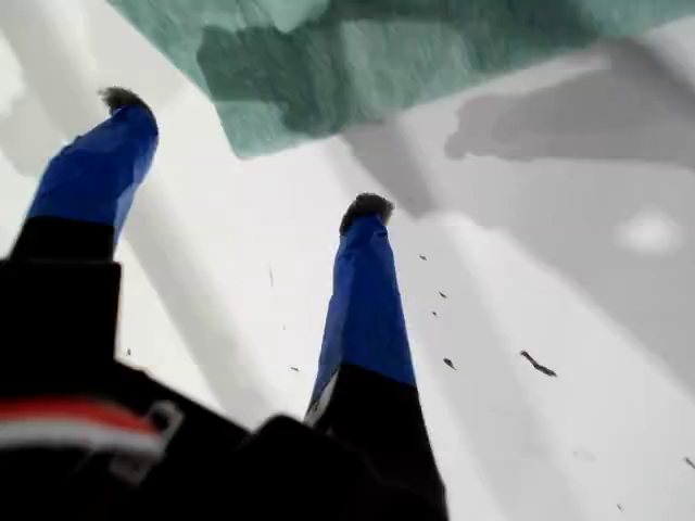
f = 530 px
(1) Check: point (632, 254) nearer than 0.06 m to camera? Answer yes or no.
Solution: no
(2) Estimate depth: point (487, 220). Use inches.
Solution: 6.4 in
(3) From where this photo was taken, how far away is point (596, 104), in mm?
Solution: 128 mm
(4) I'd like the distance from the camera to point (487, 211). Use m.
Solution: 0.162 m
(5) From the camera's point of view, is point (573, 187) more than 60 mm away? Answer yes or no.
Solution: yes
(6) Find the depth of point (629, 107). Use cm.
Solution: 12.5 cm
